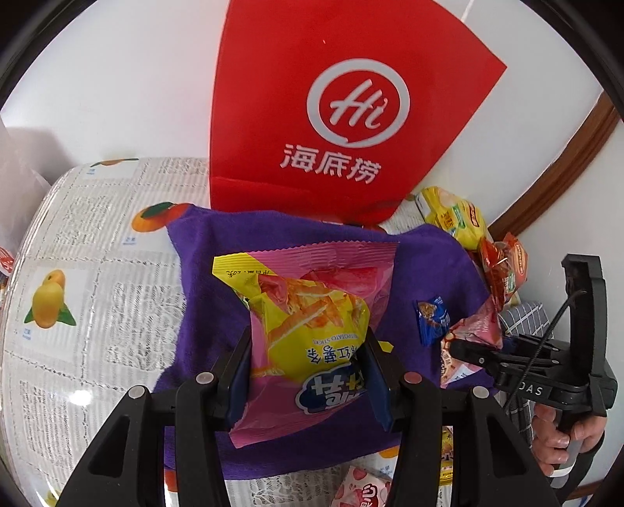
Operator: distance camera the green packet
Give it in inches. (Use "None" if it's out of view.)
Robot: None
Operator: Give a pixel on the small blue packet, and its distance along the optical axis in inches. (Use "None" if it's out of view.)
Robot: 431,318, 9.6 inches
